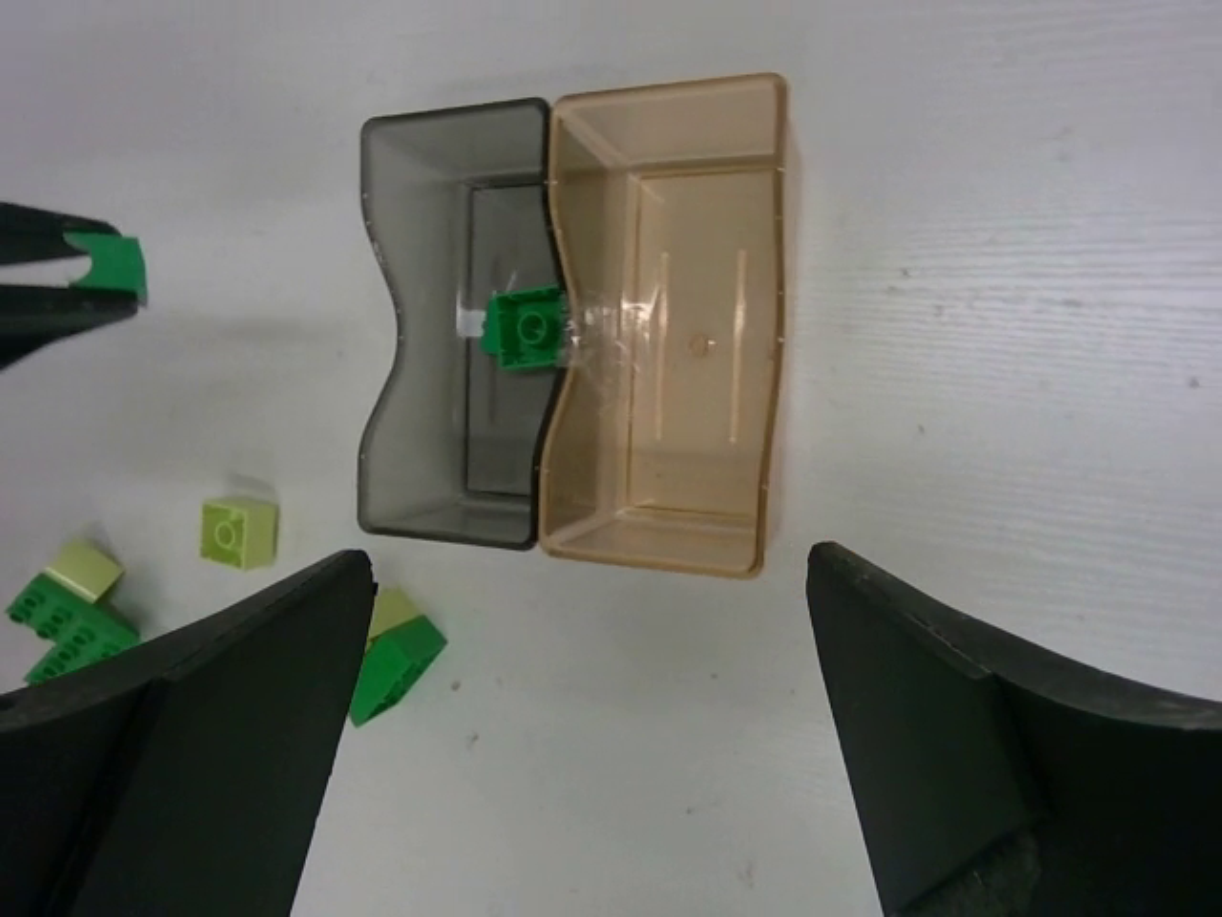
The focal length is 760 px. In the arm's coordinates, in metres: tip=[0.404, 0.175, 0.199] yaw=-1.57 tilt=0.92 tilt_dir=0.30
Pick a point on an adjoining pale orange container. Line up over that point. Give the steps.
Adjoining pale orange container: at (663, 172)
Spot straight below the gripper: (755, 506)
Error right in the picture ≈ -0.035 m
Error up in the picture ≈ 0.137 m
Picture right, in the arm's axes = (cos(yaw), sin(yaw)) = (cos(-1.57), sin(-1.57)) = (0.001, -1.000)
Picture up, in the arm's axes = (-sin(yaw), cos(yaw)) = (1.000, 0.001)
Move = error right * picture right + error up * picture up = -0.035 * (0.001, -1.000) + 0.137 * (1.000, 0.001) = (0.137, 0.035) m
Goal = tip + move = (0.404, 0.175) + (0.137, 0.035) = (0.541, 0.210) m
Length of the move = sqrt(0.137^2 + 0.035^2) = 0.141 m
Lined up to begin with (within 0.02 m)? 0.141 >= 0.02, so no
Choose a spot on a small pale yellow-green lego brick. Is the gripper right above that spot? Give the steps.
Small pale yellow-green lego brick: at (79, 568)
Spot straight below the gripper: (755, 506)
Error right in the picture ≈ -0.384 m
Error up in the picture ≈ -0.041 m
Picture right, in the arm's axes = (cos(yaw), sin(yaw)) = (cos(-1.57), sin(-1.57)) = (0.001, -1.000)
Picture up, in the arm's axes = (-sin(yaw), cos(yaw)) = (1.000, 0.001)
Move = error right * picture right + error up * picture up = -0.384 * (0.001, -1.000) + (-0.041) * (1.000, 0.001) = (-0.041, 0.384) m
Goal = tip + move = (0.404, 0.175) + (-0.041, 0.384) = (0.363, 0.559) m
Length of the move = sqrt((-0.041)^2 + 0.384^2) = 0.386 m
Lined up (within 0.02 m)? 0.386 >= 0.02, so no
